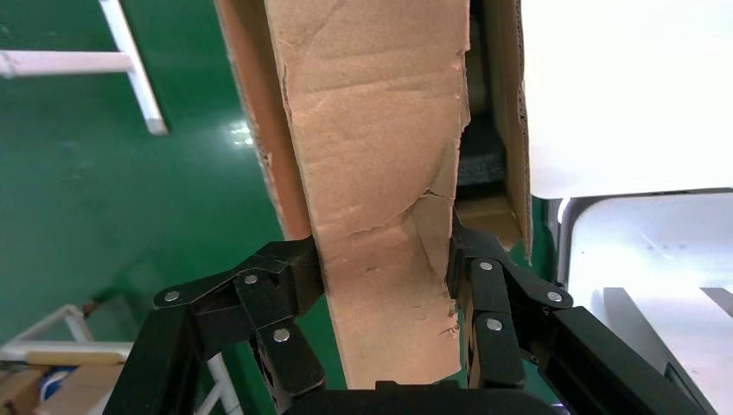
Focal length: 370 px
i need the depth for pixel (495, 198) 54.1 centimeters
